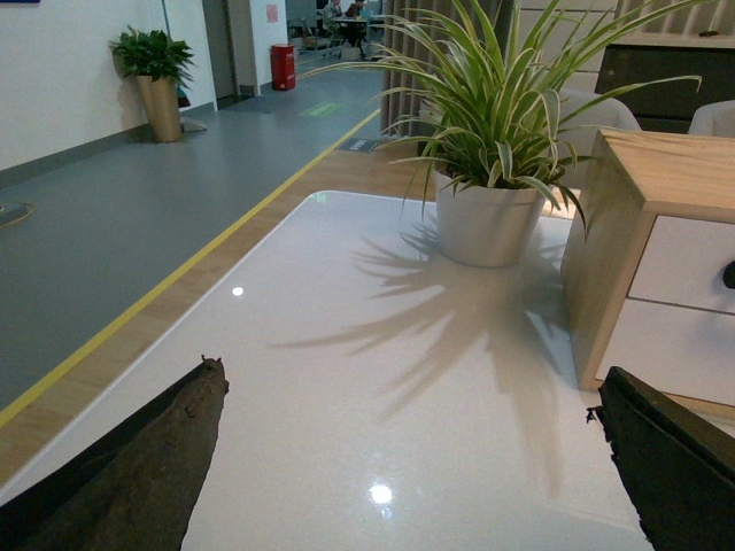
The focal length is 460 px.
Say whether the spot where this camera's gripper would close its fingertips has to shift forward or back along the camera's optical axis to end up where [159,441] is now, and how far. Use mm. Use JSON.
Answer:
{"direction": "back", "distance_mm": 28}

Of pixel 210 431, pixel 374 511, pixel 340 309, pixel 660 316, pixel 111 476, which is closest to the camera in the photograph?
pixel 111 476

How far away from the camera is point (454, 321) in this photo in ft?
1.887

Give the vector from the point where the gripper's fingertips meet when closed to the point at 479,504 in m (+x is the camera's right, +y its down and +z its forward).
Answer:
(0.082, 0.157, 0.264)

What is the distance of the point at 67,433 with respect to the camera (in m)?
0.412

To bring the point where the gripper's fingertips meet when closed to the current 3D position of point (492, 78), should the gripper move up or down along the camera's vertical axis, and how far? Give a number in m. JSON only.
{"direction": "up", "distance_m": 0.272}

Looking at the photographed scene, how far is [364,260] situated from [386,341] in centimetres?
19.4

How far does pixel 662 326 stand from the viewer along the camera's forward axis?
405 millimetres

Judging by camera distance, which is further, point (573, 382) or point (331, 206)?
point (331, 206)

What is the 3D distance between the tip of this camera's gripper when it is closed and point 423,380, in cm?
39.6

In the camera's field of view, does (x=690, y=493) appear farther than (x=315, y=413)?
No

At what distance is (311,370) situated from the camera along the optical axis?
0.496m

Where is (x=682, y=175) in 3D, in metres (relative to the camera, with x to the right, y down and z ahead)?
(0.286, -0.097, 0.411)

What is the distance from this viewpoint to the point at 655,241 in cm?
36.9

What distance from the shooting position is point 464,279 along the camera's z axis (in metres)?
0.661

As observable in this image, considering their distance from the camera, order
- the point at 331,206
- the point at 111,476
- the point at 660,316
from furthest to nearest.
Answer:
the point at 331,206 → the point at 660,316 → the point at 111,476

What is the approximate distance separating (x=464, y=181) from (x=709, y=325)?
1.088 feet

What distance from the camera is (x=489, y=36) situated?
1.838 ft

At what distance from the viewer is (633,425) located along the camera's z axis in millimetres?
87

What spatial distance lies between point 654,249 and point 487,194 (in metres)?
0.257

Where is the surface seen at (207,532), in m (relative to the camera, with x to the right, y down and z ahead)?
(-0.119, 0.188, 0.340)

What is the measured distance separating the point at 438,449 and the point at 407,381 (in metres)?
0.088

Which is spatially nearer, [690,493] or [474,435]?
[690,493]

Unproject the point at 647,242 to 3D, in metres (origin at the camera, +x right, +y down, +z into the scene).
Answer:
(0.229, -0.032, 0.372)

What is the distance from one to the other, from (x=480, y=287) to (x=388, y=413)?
27.1cm

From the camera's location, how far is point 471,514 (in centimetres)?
35.8

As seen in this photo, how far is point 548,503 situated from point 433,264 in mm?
388
